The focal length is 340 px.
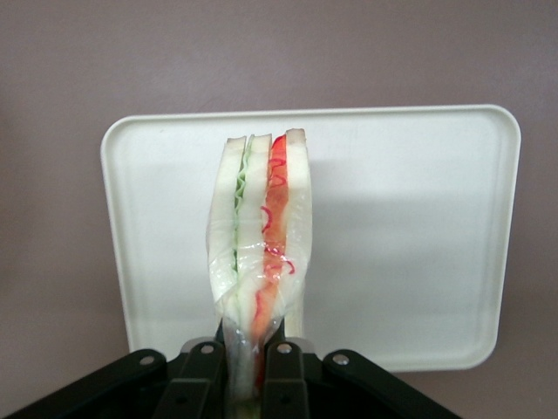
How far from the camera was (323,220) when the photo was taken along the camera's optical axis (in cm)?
32.8

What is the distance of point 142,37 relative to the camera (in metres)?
0.295

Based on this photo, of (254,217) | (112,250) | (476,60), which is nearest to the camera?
(254,217)

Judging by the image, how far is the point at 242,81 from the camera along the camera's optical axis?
30.3 centimetres

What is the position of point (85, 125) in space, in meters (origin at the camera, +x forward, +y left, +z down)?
(0.311, 0.181, -0.082)

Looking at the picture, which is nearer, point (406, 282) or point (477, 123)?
point (477, 123)

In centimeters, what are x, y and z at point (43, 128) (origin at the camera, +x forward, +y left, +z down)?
(31.1, 22.1, -7.9)

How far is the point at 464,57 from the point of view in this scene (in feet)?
0.980

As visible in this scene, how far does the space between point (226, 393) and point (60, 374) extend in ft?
1.142

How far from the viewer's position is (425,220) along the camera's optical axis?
32.8cm

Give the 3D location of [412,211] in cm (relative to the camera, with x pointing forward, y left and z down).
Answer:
(32.7, -12.7, -0.2)

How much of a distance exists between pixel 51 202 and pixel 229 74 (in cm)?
21.1

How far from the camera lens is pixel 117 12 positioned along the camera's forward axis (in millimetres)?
291

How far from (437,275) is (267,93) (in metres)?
0.243

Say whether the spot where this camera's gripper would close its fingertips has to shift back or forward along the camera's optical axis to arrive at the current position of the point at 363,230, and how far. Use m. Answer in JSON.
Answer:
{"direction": "forward", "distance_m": 0.167}

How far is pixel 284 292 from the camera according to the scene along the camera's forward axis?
0.136 metres

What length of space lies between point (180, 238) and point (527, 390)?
0.408 metres

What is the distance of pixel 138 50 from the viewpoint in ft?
0.975

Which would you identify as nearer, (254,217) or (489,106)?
(254,217)

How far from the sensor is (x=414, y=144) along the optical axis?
313 millimetres

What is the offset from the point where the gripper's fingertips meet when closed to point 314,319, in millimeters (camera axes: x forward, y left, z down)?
(186, -46, 57)

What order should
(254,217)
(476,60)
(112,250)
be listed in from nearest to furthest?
1. (254,217)
2. (476,60)
3. (112,250)

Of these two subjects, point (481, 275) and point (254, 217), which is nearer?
point (254, 217)

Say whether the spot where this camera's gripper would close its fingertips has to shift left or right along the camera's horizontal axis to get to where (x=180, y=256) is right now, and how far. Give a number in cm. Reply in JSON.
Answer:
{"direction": "left", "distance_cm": 8.8}

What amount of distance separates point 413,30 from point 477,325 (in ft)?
0.972

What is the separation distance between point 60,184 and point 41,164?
0.025 metres

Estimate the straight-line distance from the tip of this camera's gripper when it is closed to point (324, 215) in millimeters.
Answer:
180
